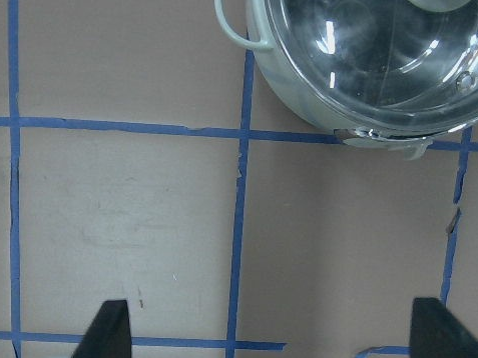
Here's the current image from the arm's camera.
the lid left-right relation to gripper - right
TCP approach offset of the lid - 0.31 m
